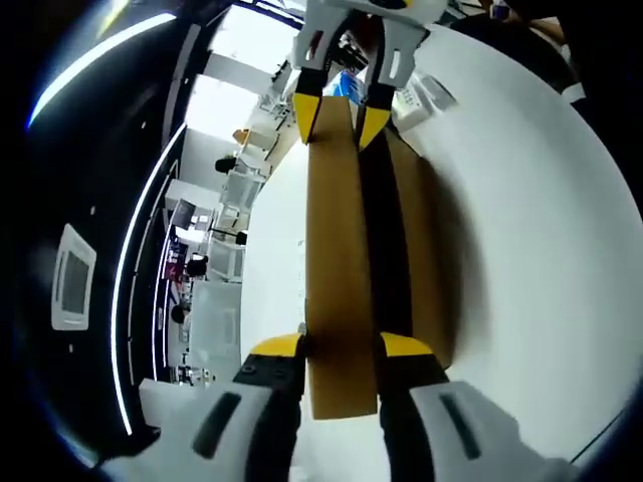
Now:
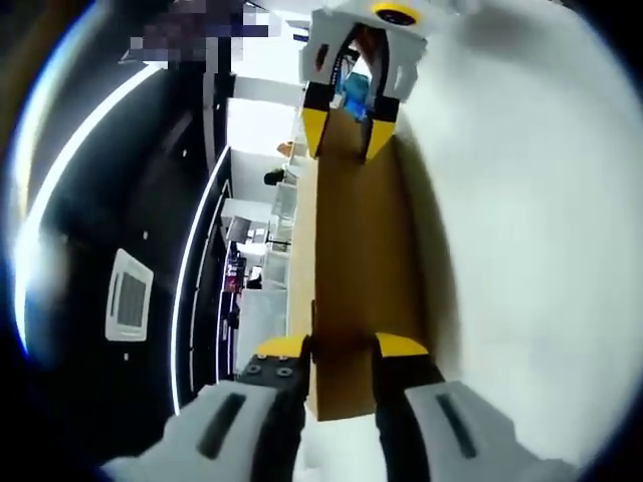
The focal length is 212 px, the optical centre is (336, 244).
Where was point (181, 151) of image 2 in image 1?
[140, 122]
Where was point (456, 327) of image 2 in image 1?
[466, 323]
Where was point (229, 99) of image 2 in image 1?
[198, 76]
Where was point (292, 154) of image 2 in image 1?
[246, 142]
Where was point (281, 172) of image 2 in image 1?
[233, 159]
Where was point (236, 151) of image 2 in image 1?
[192, 130]
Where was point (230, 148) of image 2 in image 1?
[186, 126]
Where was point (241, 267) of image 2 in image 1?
[182, 254]
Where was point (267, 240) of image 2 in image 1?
[210, 228]
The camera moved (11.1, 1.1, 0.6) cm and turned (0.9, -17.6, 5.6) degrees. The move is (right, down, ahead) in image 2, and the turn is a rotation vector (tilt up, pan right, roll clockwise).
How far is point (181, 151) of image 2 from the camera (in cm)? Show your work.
Match in image 1: (140, 122)
Lens distortion: too large to triangulate
Estimated depth: about 277.4 cm
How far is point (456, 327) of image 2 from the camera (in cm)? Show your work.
Match in image 1: (466, 323)
Lens distortion: too large to triangulate
Estimated depth: about 12.6 cm
